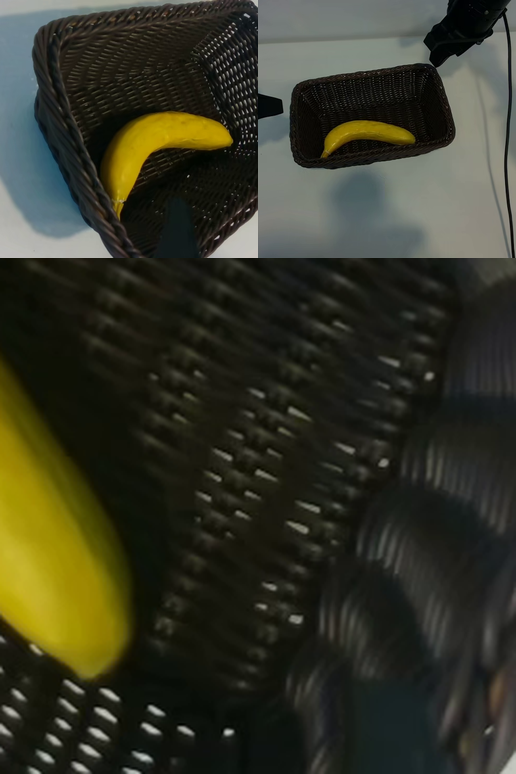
Work out how far the point at x=228, y=447 is from the camera's viewpoint. Tell me briefly.
Answer:
Roughly 10.7 inches from the viewpoint.
how far between the point at x=256, y=687 and the point at x=5, y=656
Tell me briefly.
Answer:
It's about 2.6 inches.
How far back from the lens is the point at x=230, y=733? Tell me briefly.
Answer:
Depth: 11.1 inches.
depth from camera for the point at x=5, y=656
Tell me briefly.
Answer:
Approximately 11.0 inches.
Where along the depth axis is the point at x=157, y=294, counting from the camera? Tell me briefly.
Answer:
Somewhere near 10.5 inches.
Could you estimate how far the point at x=130, y=405 is from the camera? Tell me briefly.
Answer:
10.7 inches.
distance camera the point at x=256, y=687
Tell me briefly.
Answer:
It's roughly 11.1 inches from the lens.
